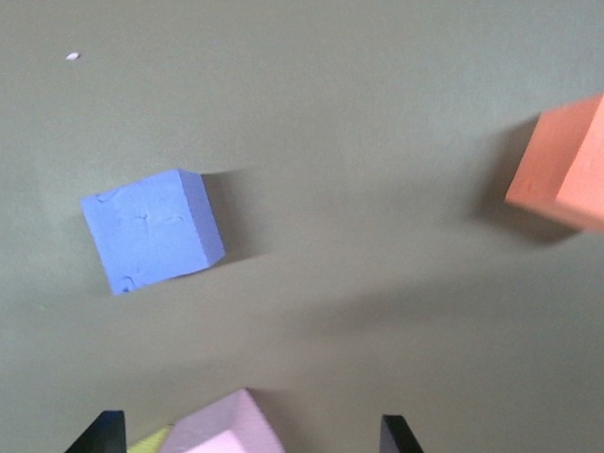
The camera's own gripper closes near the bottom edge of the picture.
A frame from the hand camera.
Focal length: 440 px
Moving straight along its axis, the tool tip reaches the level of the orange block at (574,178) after 8.0 centimeters.
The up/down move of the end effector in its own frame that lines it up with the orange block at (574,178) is 10.7 centimeters up.
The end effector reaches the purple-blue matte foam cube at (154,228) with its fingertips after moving 6.3 centimeters to the left, 8.0 centimeters up and 9.3 centimeters forward.
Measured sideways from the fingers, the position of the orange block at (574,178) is 17.0 centimeters to the right.
